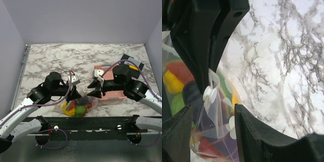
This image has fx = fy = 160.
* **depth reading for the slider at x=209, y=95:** 16.9 centimeters
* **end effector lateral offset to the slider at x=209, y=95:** Left by 0.5 centimeters
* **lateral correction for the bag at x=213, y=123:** Left by 0.3 centimeters
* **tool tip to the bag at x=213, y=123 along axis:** 1.8 centimeters
